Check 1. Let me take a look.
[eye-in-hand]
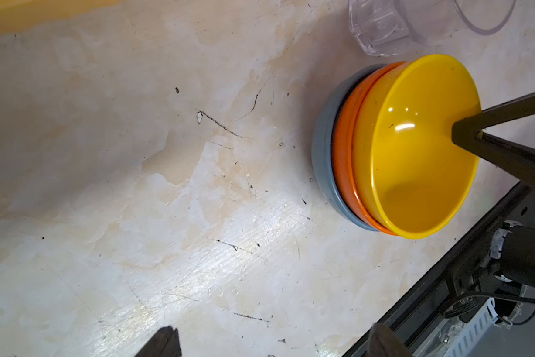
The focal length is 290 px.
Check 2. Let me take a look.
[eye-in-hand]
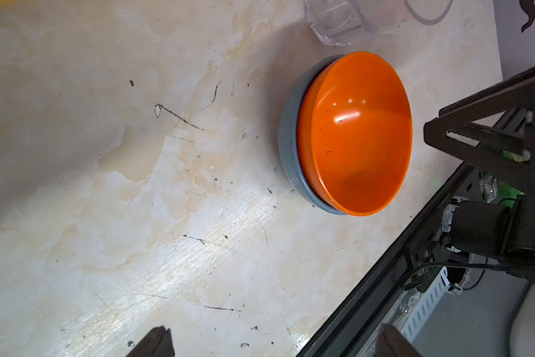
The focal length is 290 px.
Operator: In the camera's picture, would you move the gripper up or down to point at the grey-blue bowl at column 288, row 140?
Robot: Up.
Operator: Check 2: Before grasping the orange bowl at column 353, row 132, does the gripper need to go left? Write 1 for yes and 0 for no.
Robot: 0
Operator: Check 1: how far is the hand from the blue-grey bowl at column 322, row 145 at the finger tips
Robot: 13.4 cm.
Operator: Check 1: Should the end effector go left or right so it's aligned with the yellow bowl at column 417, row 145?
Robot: Right.
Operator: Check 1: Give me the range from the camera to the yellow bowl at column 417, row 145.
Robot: 23.8 cm.
